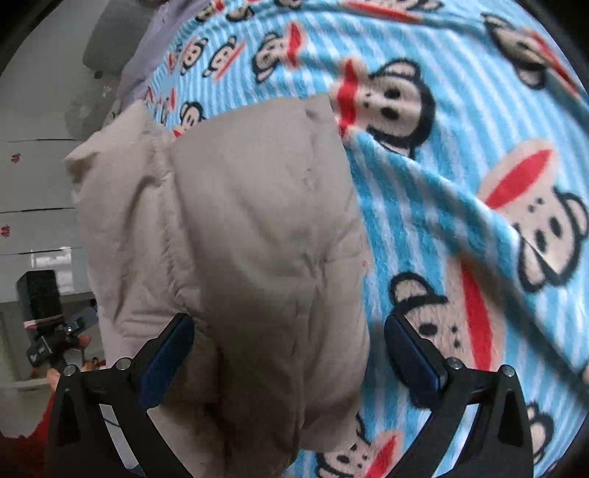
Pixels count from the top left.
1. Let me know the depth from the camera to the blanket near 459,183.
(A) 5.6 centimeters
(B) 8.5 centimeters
B
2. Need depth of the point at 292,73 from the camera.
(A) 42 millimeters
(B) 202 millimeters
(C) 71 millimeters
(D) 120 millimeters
D
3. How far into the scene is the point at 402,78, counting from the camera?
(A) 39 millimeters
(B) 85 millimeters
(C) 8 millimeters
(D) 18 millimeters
B
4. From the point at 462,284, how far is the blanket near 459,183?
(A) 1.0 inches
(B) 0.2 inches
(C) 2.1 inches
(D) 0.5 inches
C
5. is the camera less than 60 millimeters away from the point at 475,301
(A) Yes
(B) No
B
